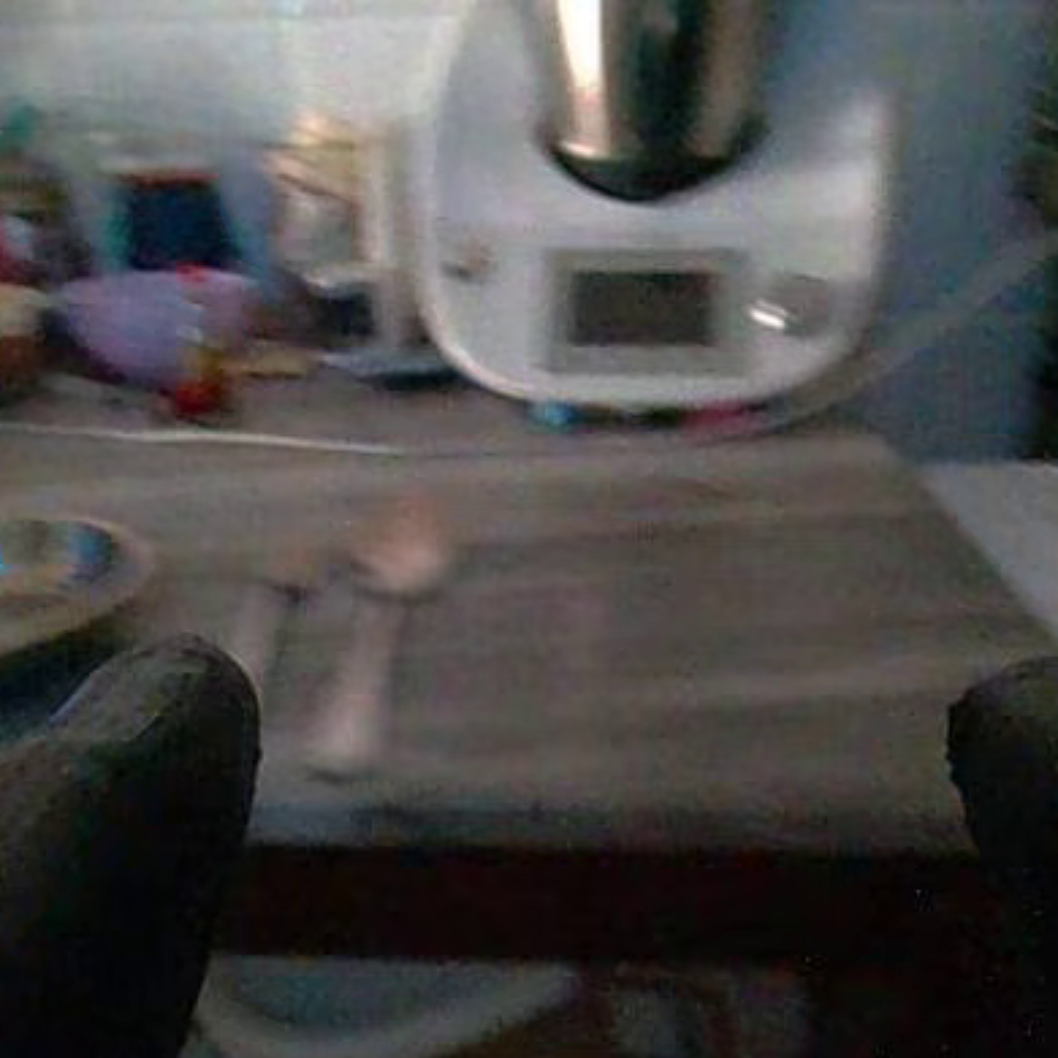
What's the end-to-end length of the small display seen at (622, 310)? In cm, please. Return JSON. -> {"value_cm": 8.7}
Given the spoon seen at (400, 557) and the lilac plastic bowl seen at (128, 318), return the one farther from the camera. Return JSON. -> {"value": "lilac plastic bowl"}
From this vantage point, how far off is the small display seen at (622, 310)? In cm, please. Return JSON. -> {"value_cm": 66.0}
